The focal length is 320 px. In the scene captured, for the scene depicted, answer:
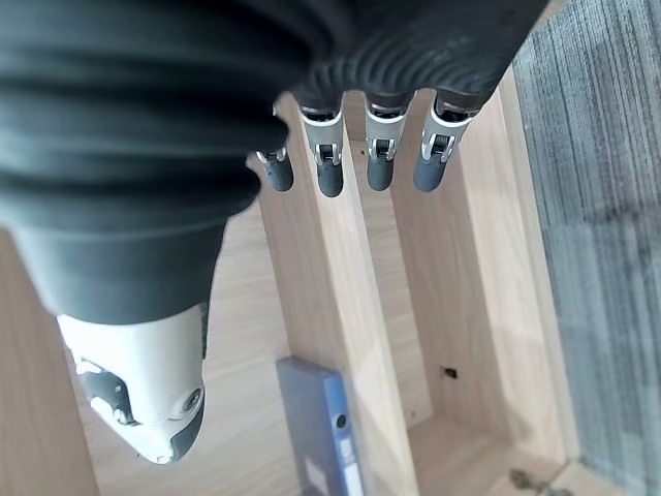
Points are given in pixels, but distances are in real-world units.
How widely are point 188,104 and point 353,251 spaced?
16.70 inches

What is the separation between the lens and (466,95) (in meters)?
0.097

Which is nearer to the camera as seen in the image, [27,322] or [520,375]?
[27,322]

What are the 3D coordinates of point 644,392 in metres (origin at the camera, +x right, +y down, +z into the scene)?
(0.562, 0.217, 0.542)

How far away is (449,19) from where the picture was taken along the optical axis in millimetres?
61

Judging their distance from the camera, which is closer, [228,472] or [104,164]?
[104,164]

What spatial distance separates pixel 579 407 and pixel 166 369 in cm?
82.6

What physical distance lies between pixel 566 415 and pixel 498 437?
15.5 cm

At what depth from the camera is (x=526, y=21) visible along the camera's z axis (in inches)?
2.52

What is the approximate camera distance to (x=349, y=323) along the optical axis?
1.652 feet

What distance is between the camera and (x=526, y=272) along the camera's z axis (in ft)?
2.050

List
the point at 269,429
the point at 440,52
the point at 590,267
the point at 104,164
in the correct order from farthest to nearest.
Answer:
the point at 269,429 > the point at 590,267 > the point at 440,52 > the point at 104,164

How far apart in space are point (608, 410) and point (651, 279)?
10.13 inches

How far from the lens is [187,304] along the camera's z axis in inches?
2.68

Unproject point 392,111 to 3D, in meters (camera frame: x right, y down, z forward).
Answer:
(0.031, -0.062, 0.131)

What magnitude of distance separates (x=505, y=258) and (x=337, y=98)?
0.672 metres

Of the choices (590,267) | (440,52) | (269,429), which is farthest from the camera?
(269,429)

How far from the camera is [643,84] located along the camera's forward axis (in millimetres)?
485

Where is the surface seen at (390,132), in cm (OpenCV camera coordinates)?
(3.4, -6.1, 14.9)

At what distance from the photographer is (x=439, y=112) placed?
128 mm

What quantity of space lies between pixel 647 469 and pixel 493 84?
0.817 m

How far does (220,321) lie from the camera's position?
670 millimetres
